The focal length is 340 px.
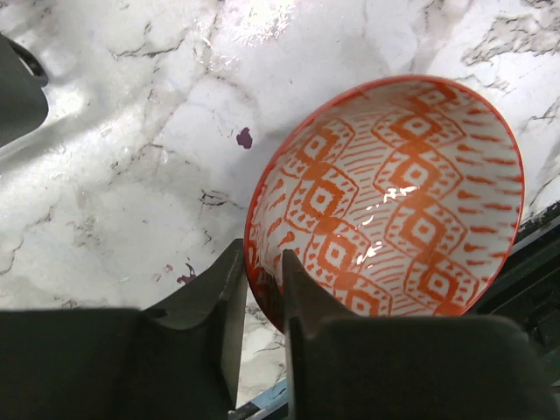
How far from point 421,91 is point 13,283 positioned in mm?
199

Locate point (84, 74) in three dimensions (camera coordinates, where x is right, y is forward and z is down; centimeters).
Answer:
(-8.2, 14.1, -5.8)

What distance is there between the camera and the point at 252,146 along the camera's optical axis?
166 millimetres

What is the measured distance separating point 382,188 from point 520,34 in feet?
0.369

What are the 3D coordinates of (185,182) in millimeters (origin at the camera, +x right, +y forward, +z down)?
(-47, 164, -15)

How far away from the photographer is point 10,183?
0.147 meters

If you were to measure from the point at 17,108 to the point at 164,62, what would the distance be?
2.44 inches

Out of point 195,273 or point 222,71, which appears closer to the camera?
point 222,71

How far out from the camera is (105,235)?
163mm

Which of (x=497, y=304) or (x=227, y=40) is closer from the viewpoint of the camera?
(x=227, y=40)

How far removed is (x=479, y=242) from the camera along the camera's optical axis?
158 millimetres

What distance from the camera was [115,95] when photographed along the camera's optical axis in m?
0.146

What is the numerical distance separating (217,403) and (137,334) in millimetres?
56

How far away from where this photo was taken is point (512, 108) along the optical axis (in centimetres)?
19.2

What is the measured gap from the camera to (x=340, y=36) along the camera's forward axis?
0.159m

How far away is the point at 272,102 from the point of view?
16.2 cm

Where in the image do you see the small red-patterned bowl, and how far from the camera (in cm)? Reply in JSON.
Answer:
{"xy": [394, 201], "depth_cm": 17.1}

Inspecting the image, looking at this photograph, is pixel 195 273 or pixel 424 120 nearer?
pixel 424 120
